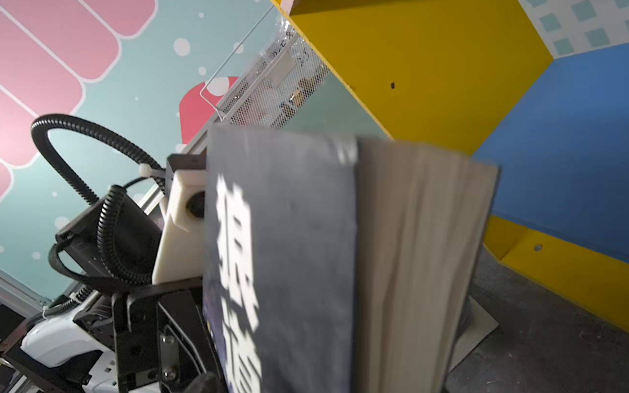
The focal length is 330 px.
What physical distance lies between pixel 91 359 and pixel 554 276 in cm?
59.1

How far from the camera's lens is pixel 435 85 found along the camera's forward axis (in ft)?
1.214

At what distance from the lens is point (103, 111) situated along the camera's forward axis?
0.650 meters

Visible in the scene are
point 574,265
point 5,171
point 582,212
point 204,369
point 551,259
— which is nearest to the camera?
point 204,369

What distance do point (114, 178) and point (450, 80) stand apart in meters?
0.642

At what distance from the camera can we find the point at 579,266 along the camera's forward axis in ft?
1.136

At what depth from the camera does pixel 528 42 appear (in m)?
0.382

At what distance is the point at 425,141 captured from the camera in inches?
14.92

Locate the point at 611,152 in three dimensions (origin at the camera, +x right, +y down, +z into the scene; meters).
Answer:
(0.231, -0.031, 0.252)

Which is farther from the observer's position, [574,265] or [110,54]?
[110,54]

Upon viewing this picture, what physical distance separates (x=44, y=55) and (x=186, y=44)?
10.05 inches

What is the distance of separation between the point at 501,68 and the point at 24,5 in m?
0.792

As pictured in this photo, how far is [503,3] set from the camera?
370 millimetres

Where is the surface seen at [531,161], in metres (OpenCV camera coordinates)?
(0.209, -0.031, 0.313)

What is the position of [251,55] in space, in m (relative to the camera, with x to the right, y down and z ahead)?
(-0.129, -0.269, 0.680)

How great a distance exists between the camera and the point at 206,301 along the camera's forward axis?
160 millimetres

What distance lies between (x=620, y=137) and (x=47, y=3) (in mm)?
854

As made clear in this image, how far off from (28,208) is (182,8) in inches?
18.88

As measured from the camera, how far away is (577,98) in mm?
321

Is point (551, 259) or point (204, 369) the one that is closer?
point (204, 369)

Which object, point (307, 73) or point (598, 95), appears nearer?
point (598, 95)

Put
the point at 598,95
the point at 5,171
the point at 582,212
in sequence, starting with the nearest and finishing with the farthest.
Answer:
the point at 582,212, the point at 598,95, the point at 5,171

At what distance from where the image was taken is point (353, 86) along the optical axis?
353 millimetres
